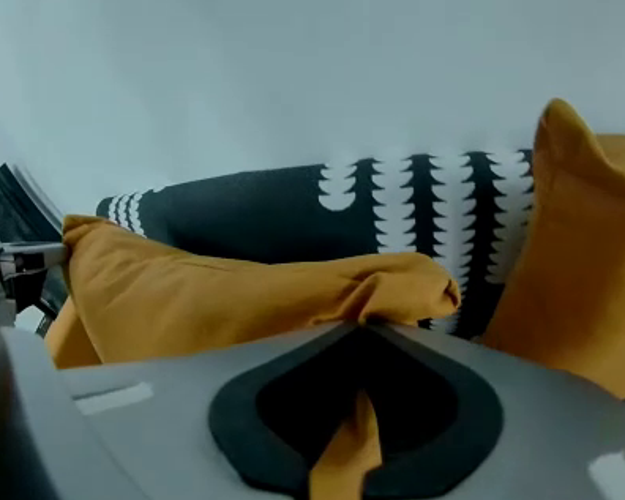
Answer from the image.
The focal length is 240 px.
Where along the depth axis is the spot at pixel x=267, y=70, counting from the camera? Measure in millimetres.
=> Approx. 197 millimetres
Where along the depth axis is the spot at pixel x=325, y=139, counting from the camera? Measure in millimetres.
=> Approx. 229 millimetres
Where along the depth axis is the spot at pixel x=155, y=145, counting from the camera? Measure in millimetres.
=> Approx. 312 millimetres
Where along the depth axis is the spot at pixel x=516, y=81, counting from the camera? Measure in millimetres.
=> Approx. 126 millimetres
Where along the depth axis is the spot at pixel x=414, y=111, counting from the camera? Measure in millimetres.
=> Approx. 183 millimetres
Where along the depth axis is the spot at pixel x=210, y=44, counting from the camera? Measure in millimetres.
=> Approx. 189 millimetres
